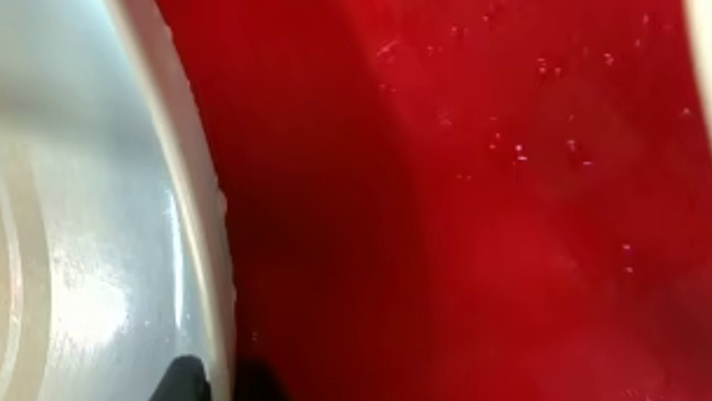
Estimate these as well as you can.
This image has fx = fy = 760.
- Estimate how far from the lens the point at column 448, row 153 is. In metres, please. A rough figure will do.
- About 0.09 m.
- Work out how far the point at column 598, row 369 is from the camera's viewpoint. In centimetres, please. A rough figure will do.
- About 9 cm.
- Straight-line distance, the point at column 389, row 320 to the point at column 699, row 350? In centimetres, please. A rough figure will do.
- About 3 cm.
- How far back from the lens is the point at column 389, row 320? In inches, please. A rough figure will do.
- About 4 in.
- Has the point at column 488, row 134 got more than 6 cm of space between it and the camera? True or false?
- True.
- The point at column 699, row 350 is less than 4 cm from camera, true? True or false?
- False.
